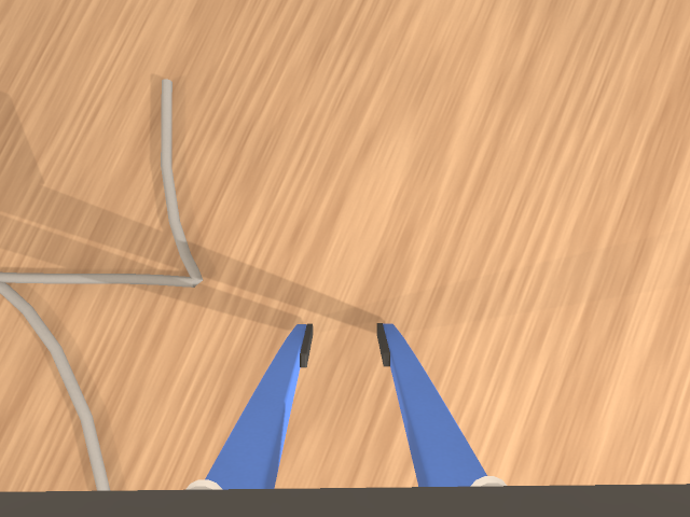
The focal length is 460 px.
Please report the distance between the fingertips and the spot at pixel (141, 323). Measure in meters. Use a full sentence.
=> The straight-line distance between the gripper tips and the spot at pixel (141, 323) is 0.072m.
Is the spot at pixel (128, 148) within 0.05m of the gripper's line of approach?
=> no
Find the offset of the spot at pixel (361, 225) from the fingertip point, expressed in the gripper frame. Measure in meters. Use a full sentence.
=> The displacement from the fingertips to the spot at pixel (361, 225) in the end-effector frame is 0.006m to the right, 0.034m up and 0.012m forward.
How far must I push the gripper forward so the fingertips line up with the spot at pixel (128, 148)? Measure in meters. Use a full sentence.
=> The approach-axis offset between the TCP and the spot at pixel (128, 148) is 0.026m.
